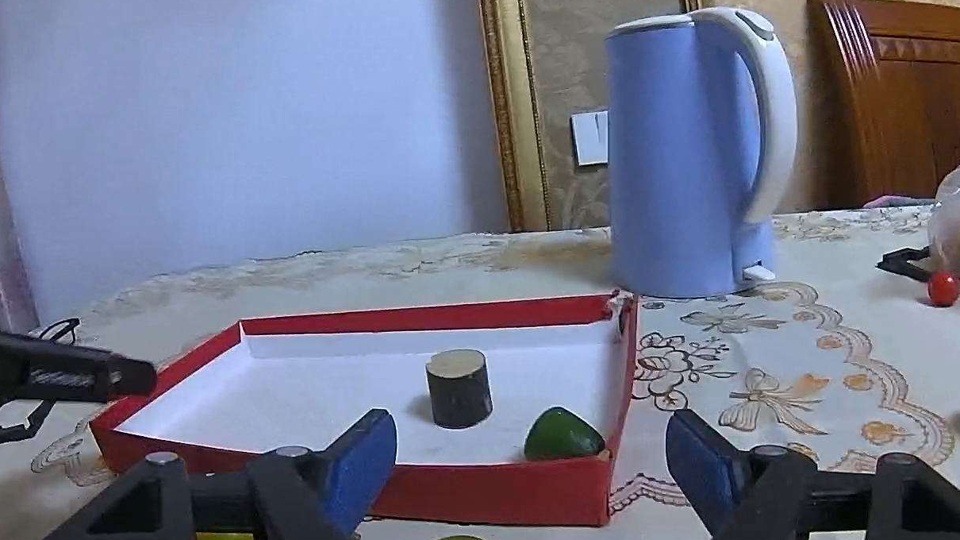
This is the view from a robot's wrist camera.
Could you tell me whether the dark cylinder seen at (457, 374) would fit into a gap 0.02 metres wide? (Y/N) N.
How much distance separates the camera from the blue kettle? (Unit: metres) 0.444 metres.
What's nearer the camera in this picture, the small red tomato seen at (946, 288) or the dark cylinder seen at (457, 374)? I'd say the dark cylinder.
